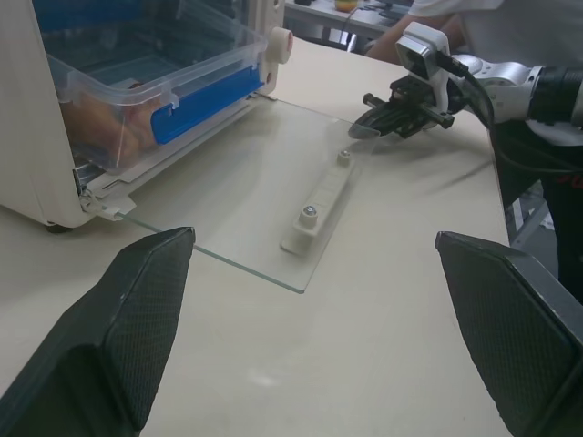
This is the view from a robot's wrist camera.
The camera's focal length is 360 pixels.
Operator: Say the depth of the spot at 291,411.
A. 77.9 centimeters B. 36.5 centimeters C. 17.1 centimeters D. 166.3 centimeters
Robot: C
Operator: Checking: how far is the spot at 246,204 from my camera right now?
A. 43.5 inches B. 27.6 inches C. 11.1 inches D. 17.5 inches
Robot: C
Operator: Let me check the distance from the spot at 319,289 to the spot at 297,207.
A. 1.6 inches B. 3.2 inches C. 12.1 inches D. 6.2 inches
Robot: B
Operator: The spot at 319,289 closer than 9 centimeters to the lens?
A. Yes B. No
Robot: B
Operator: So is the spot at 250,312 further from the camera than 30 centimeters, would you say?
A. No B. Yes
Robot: A
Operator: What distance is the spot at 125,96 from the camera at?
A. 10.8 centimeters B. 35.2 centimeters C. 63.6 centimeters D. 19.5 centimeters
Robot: D
